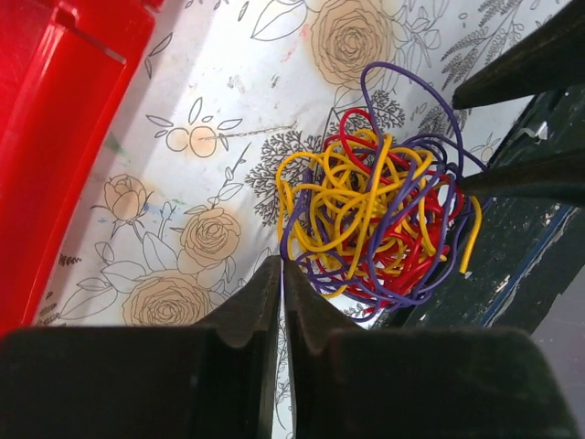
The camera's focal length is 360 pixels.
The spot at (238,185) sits 6.3 inches from the camera.
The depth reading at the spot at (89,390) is 1.2 inches.
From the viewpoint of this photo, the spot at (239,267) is 6.8 inches away.
